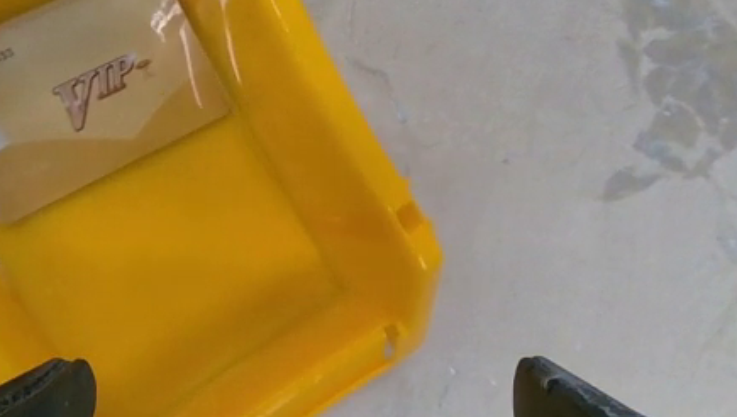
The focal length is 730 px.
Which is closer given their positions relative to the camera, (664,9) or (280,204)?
(280,204)

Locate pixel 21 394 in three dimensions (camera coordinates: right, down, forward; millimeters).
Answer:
(-56, 30, 113)

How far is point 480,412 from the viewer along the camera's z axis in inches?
12.14

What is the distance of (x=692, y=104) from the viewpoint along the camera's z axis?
0.35m

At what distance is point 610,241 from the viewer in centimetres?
33.3

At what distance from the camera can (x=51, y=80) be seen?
0.767 ft

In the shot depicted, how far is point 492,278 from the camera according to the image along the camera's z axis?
309mm

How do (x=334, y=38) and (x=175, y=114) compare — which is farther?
(x=334, y=38)

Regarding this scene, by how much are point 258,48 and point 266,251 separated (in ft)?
0.27

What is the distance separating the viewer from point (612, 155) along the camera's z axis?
33.2 cm

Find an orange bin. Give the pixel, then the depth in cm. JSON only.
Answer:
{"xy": [287, 295], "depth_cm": 27.2}

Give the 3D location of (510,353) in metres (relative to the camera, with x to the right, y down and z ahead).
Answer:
(0.061, 0.063, 0.313)

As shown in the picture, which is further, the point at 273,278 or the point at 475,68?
the point at 475,68

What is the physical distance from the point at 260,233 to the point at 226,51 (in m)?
0.07

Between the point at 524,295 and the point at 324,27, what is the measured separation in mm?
140

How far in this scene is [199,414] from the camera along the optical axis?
0.24 meters

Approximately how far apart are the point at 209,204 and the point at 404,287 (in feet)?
0.27

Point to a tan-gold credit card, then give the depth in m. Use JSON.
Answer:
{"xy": [75, 88], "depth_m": 0.237}

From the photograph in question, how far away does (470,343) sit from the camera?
30.6 centimetres
